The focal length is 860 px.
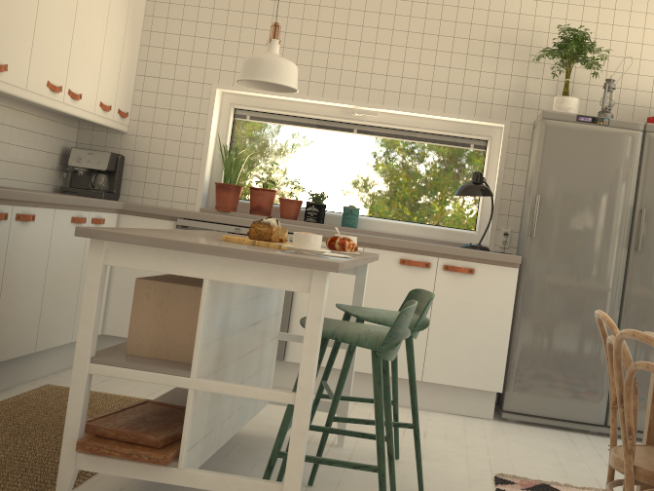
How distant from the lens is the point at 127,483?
303 cm

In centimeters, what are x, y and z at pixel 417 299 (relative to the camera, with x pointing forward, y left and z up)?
(359, -38, -22)

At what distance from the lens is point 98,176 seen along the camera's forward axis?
5.37 metres

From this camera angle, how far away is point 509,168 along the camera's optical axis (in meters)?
5.27

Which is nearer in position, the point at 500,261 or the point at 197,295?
the point at 197,295

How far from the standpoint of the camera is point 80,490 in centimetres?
291

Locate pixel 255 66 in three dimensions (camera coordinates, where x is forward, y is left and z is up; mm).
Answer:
(3104, 255, 641)

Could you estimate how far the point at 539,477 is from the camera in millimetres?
3718

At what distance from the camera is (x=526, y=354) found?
4752 mm

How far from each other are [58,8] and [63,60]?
27 centimetres

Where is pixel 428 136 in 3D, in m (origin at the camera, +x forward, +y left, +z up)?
(5.51, -0.66, 0.70)

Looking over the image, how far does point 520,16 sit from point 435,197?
4.09 feet

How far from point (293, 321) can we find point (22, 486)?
221cm

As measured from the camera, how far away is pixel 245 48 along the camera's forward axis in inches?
216

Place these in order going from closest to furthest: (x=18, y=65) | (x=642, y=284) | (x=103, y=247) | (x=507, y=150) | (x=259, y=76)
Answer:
(x=103, y=247)
(x=259, y=76)
(x=18, y=65)
(x=642, y=284)
(x=507, y=150)

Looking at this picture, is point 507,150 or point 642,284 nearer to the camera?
point 642,284

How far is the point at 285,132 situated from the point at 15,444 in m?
2.91

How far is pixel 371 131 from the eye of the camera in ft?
18.3

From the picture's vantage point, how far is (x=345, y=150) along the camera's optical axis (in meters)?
5.59

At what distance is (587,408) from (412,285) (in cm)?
118

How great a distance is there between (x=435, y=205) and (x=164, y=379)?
3.18 meters

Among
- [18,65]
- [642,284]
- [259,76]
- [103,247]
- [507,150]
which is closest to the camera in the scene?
[103,247]

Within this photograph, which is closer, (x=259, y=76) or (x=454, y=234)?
(x=259, y=76)
